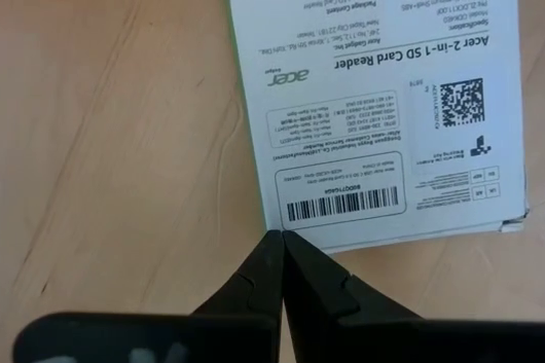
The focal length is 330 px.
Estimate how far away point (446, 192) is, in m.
0.107
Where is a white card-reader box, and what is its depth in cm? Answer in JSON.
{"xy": [380, 113], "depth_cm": 10.4}
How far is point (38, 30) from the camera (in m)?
0.116
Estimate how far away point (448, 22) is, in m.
0.100
